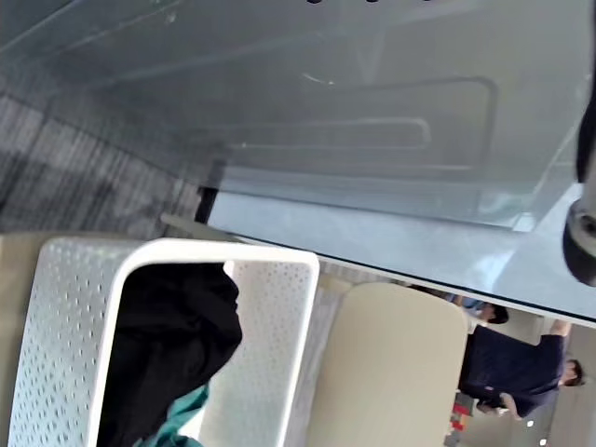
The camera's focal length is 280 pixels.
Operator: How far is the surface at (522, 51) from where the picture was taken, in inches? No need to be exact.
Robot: 7 in
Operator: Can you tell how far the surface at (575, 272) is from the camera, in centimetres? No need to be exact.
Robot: 16 cm
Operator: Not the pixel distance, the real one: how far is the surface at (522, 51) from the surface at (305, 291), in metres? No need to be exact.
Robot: 0.34 m
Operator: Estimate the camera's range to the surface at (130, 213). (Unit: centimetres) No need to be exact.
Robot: 77 cm
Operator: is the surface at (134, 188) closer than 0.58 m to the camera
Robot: No
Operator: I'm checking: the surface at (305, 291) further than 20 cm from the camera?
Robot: Yes
